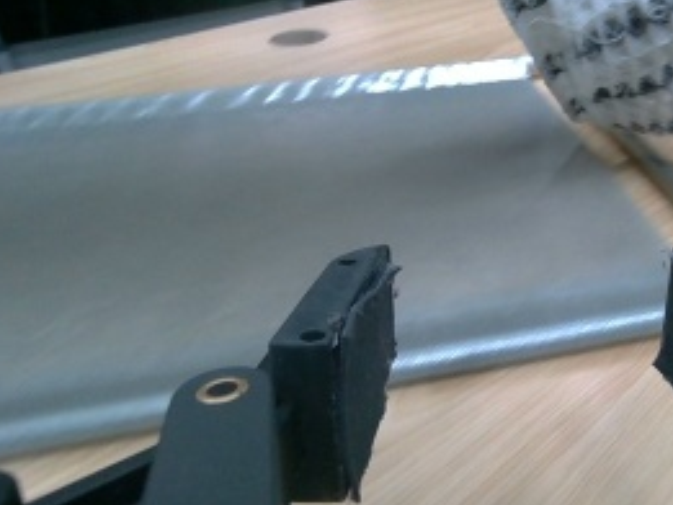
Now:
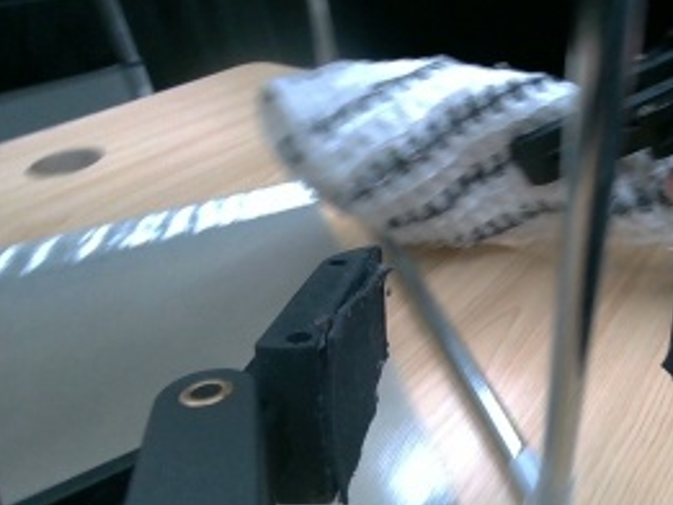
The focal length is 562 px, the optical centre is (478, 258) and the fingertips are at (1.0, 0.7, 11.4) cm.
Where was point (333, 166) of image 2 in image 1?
[574, 12]
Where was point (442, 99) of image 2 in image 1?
out of view
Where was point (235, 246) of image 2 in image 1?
[460, 103]
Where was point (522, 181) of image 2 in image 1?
out of view
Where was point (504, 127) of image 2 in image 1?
out of view
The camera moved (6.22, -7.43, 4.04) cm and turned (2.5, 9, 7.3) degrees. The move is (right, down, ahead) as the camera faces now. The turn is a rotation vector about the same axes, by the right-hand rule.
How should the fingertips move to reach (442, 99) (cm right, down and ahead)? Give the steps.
Match in image 1: out of view, so can't triangulate
Depth ≈ 24.5 cm
Right of the camera = (x − centre x) × depth ÷ focal length = (442 − 478) × 24.5 ÷ 562 = -1.6 cm
Down from the camera = (y − centre y) × depth ÷ focal length = (99 − 258) × 24.5 ÷ 562 = -6.9 cm
From the fingertips = (right, down, depth) − fingertips = (-1.6, -6.9, 24.5) − (1.0, 0.7, 11.4) = (-2.6, -7.6, 13.1) cm
If I closed now, would that point be between the fingertips? no
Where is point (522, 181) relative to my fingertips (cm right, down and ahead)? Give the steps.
Match in image 1: out of view, so can't triangulate
Depth ≈ 26.1 cm
Right of the camera = (x − centre x) × depth ÷ focal length = (522 − 478) × 26.1 ÷ 562 = 2.0 cm
Down from the camera = (y − centre y) × depth ÷ focal length = (181 − 258) × 26.1 ÷ 562 = -3.6 cm
From the fingertips = (right, down, depth) − fingertips = (2.0, -3.6, 26.1) − (1.0, 0.7, 11.4) = (1.0, -4.3, 14.7) cm
If I closed now, would that point be between the fingertips? no
